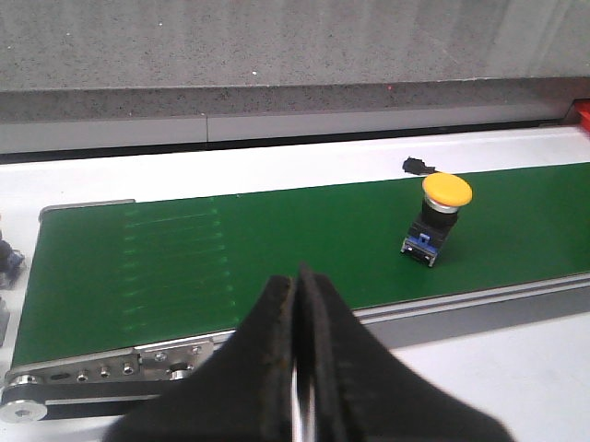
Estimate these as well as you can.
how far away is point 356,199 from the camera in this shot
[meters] 0.450 meters
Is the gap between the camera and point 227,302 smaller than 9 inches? no
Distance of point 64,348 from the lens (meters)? 0.305 meters
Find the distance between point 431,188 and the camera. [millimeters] 345 millimeters
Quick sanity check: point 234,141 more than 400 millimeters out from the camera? yes
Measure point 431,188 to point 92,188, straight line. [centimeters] 38.2 centimeters
